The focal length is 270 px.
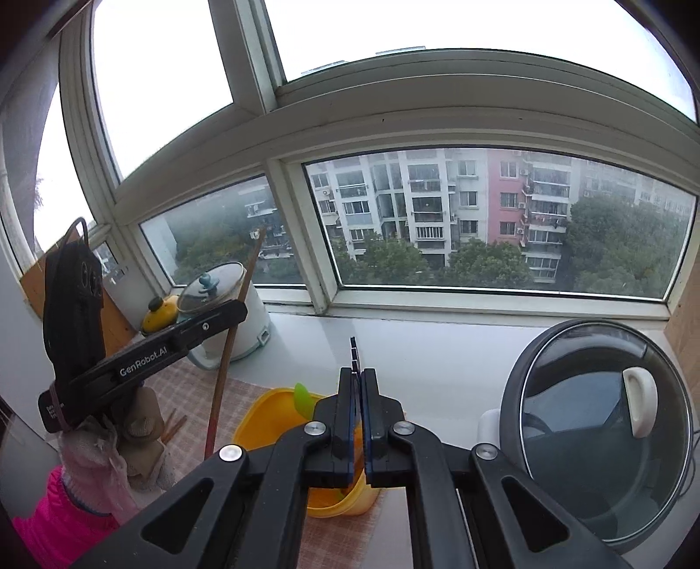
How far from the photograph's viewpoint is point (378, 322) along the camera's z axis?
1.749 ft

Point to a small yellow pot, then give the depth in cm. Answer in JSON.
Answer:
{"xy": [159, 314], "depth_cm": 58.0}

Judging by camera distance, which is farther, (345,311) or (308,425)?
(345,311)

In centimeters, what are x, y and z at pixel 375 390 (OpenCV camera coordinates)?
(0.9, 3.3, 10.2)

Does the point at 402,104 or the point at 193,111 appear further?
the point at 193,111

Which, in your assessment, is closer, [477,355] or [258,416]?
[258,416]

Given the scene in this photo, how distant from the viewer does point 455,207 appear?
40.9 centimetres

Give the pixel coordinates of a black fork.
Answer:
(354, 349)

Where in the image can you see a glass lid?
(598,429)

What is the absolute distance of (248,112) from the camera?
1.086ft

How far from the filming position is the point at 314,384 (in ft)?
1.469

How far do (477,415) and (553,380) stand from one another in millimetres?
157

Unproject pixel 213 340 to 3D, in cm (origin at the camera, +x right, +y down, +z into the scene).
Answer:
(-27.1, 7.1, 47.7)

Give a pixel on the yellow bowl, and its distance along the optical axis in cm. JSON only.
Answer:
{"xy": [262, 420], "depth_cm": 27.1}

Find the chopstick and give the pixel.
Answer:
[225, 358]

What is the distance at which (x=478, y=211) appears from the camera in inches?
15.65

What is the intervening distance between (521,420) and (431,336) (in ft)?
0.975

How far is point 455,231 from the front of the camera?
0.437 metres

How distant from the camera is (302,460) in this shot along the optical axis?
0.065 meters

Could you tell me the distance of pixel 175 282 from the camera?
0.850 m

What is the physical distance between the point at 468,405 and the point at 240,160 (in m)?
0.537

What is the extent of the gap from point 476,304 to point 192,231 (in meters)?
0.730
